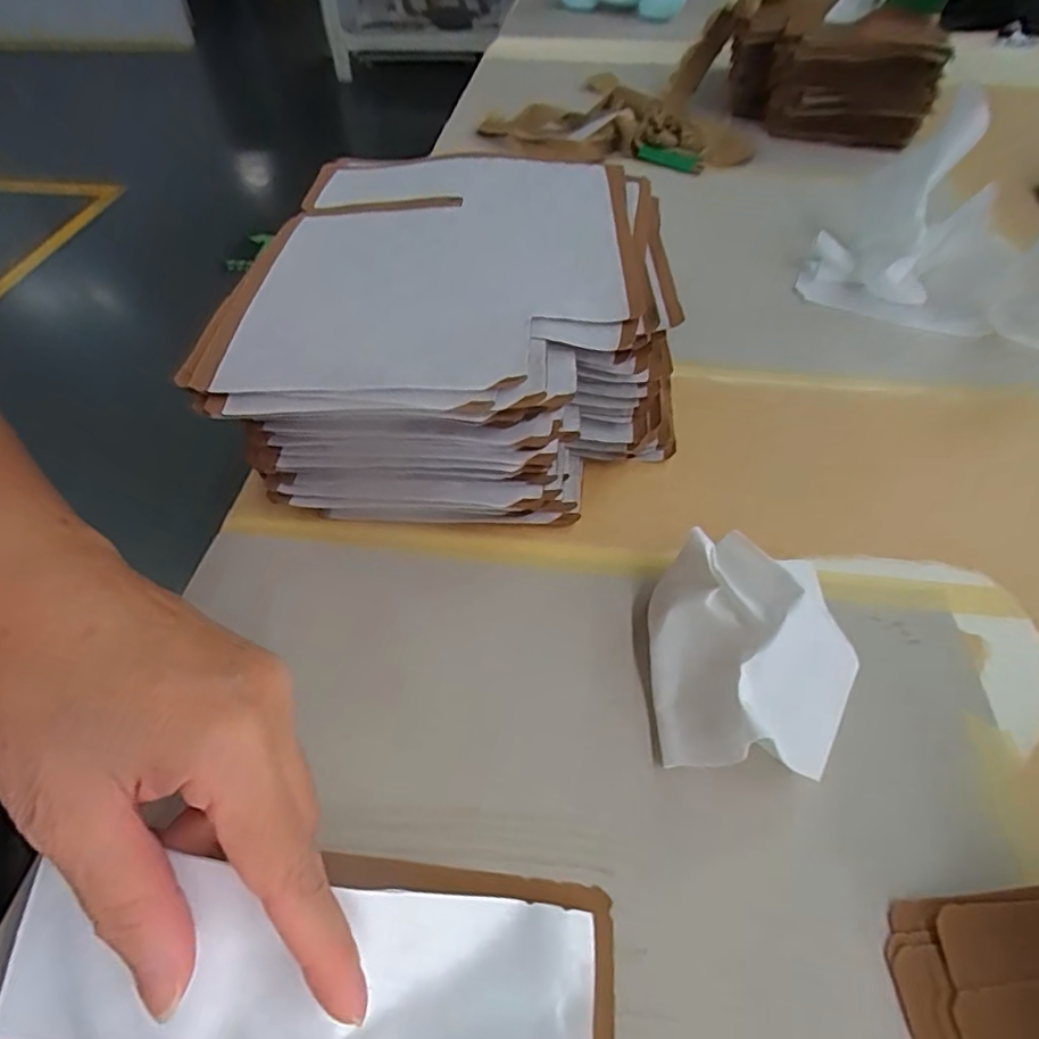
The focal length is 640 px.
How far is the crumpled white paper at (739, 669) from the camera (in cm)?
26.9
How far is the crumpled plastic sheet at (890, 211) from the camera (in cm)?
48.1
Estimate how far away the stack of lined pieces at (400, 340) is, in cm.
37.3
